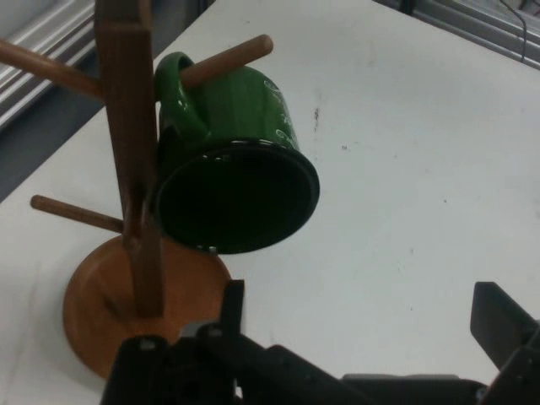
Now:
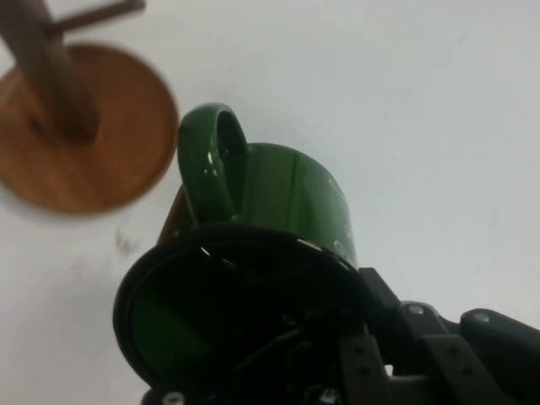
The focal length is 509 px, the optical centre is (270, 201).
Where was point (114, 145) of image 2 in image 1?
[179, 318]
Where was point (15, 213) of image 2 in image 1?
[94, 390]
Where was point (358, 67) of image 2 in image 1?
[371, 235]
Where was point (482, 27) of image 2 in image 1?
[462, 196]
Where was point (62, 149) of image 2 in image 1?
[135, 327]
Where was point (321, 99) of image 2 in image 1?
[346, 263]
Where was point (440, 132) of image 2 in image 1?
[448, 285]
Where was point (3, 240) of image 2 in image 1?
out of view
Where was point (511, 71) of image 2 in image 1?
[493, 229]
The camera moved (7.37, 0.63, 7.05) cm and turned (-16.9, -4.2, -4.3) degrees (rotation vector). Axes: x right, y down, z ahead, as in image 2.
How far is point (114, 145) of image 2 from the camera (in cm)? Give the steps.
Match in image 1: (179, 318)
Lens distortion: small
Without the rotation = (179, 318) rotated by (16.9, 4.2, 4.3) degrees = (216, 160)
Shift in x = 216 − 114 = 102 px
Pixels from centre = 216 − 270 = -54 px
Depth = (focal length × move right − pixels from centre × move ahead) / shift = (509 × 7.37 − (-54) × 7.05) / 102 = (3751.33 − (-380.7)) / 102 = 4132.03 / 102 = 40.5 cm
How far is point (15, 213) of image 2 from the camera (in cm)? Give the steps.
Match in image 1: (94, 390)
Lens distortion: small
Without the rotation = (94, 390) rotated by (16.9, 4.2, 4.3) degrees = (137, 219)
Shift in x = 137 − 15 = 122 px
Pixels from centre = 137 − 270 = -133 px
Depth = (focal length × move right − pixels from centre × move ahead) / shift = (509 × 7.37 − (-133) × 7.05) / 122 = (3751.33 − (-937.65)) / 122 = 4688.98 / 122 = 38.4 cm
